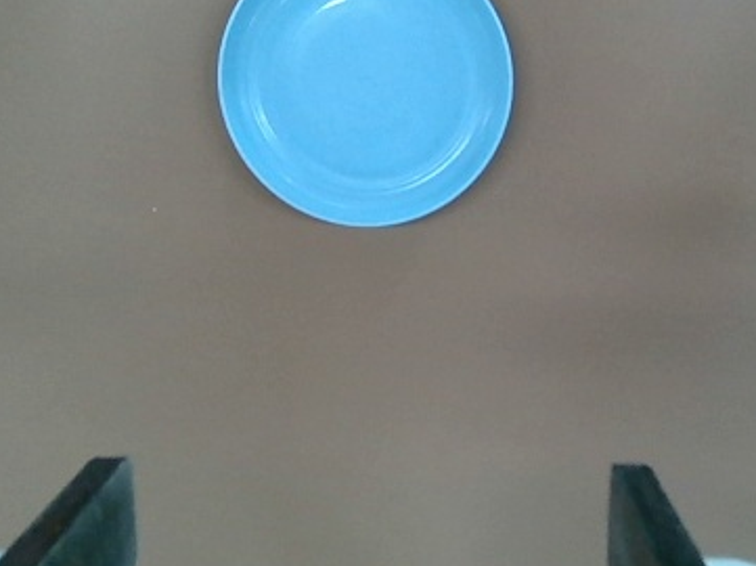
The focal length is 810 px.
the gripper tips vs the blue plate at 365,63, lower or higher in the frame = lower
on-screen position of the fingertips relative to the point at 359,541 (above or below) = above
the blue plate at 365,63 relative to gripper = 3 centimeters to the left; 10 centimeters up; 41 centimeters forward
